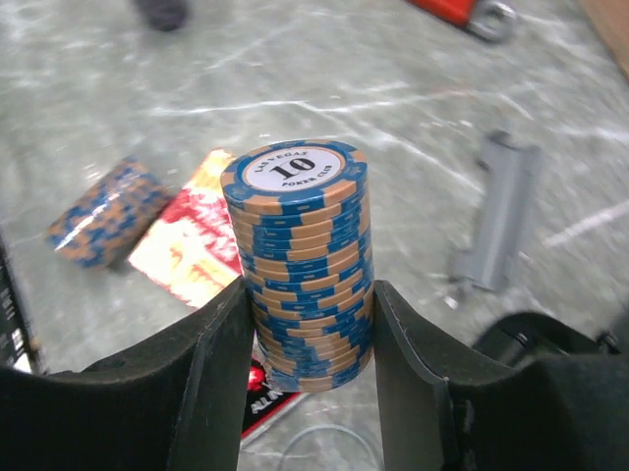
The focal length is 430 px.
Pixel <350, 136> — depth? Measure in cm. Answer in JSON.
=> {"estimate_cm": 30.0}
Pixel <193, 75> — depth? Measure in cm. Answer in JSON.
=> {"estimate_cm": 31.0}
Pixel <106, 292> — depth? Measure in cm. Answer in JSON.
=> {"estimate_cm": 28.3}
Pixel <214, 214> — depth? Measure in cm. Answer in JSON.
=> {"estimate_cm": 27.0}
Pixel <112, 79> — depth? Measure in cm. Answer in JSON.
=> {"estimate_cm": 31.0}
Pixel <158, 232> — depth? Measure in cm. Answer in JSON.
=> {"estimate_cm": 26.8}
